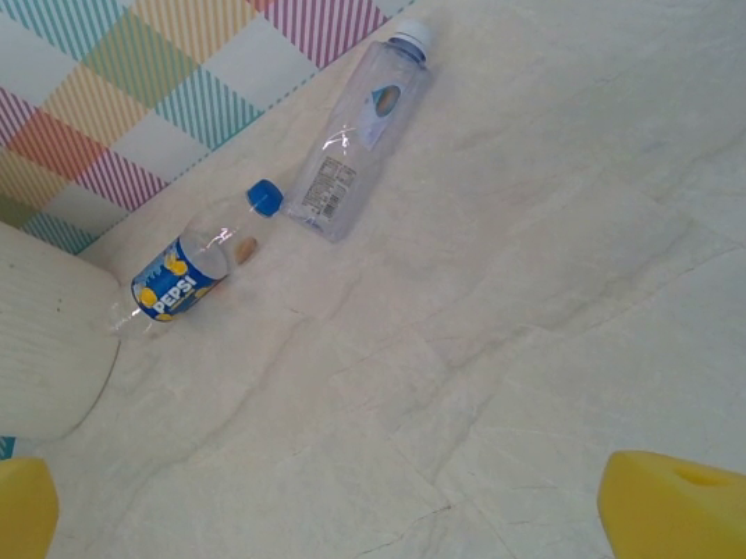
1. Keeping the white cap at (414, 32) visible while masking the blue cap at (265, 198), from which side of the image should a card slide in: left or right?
left
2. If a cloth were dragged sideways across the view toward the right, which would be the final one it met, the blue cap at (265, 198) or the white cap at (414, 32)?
the white cap
